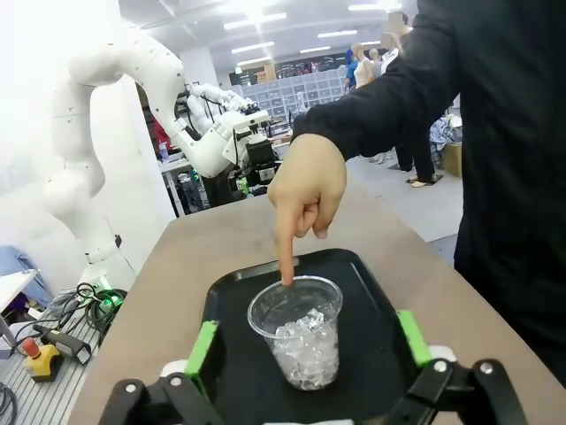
Measured along its longest side, the iced cup at 295,316 is about 4.5 in.
